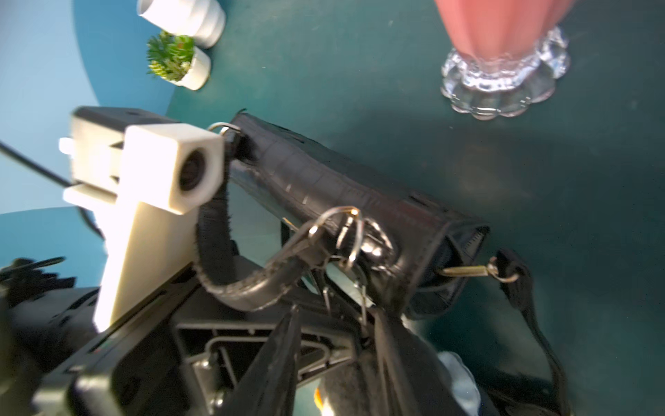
Query: what is distance between the point at [204, 375] and the point at [565, 154]
A) 273 millimeters B) 135 millimeters C) 192 millimeters
Result: A)
Query: Find the depth of the point at [92, 77].
A) 528 millimeters B) 267 millimeters C) 135 millimeters
Result: A)
Query: Which is nearest the camera out of the point at [542, 98] and the black glossy bag seen at [342, 188]?
A) the black glossy bag seen at [342, 188] B) the point at [542, 98]
Result: A)
Query: What's the distance from my viewpoint to the point at [508, 104]?
A) 931 millimeters B) 428 millimeters C) 197 millimeters
Result: C)
Query: Length of the straight line joining the point at [354, 189] and the black glossy bag seen at [342, 188]?
Result: 7 millimeters
